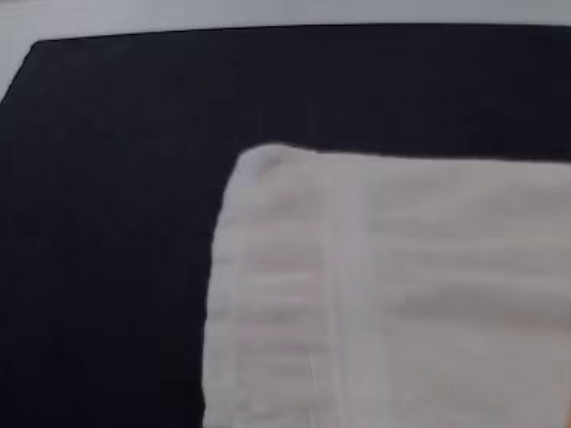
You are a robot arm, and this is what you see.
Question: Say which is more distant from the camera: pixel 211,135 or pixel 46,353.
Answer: pixel 211,135

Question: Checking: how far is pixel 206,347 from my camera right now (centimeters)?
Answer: 39.1

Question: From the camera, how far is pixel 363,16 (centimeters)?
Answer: 80.7

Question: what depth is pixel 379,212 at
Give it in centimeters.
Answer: 49.0

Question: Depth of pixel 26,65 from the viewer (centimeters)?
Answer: 71.1

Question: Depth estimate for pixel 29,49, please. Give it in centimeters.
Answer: 74.6

